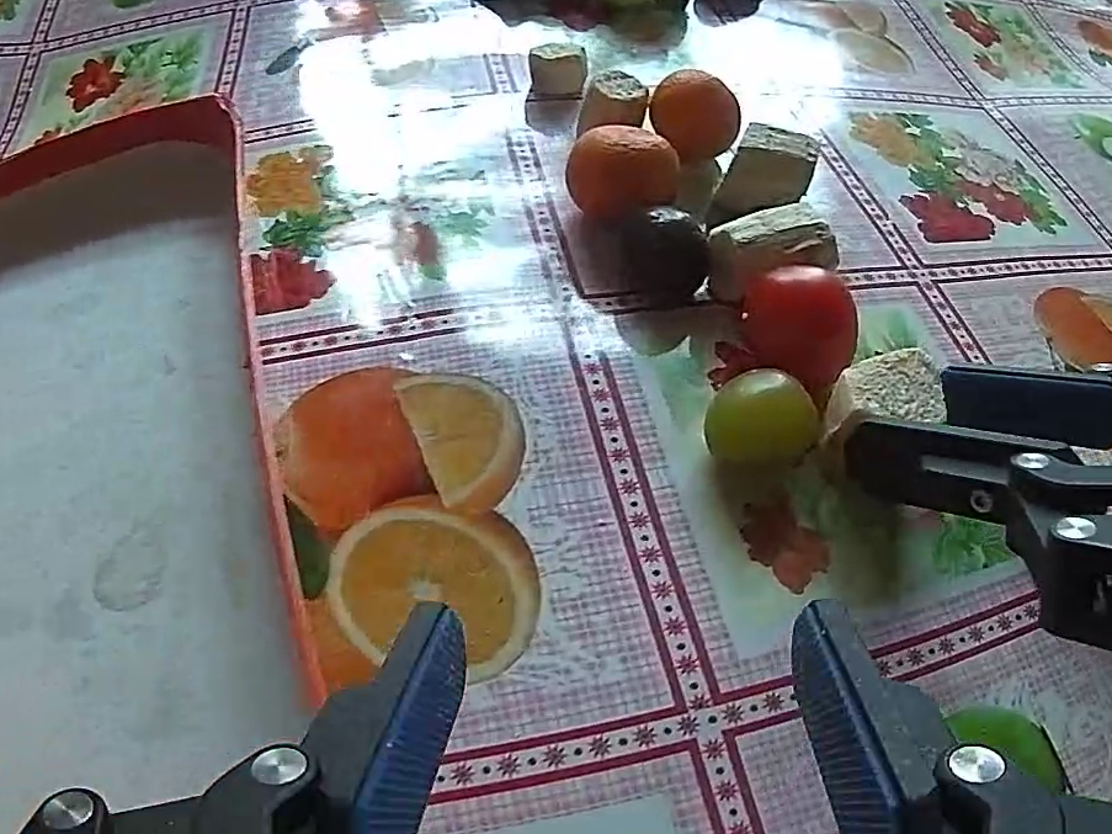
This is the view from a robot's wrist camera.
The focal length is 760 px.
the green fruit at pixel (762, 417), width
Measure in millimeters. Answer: 28
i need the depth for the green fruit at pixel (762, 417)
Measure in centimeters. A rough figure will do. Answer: 18
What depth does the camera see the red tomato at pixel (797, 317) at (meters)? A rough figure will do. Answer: 0.19
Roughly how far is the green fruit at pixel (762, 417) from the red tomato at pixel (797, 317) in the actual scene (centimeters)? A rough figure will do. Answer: 3
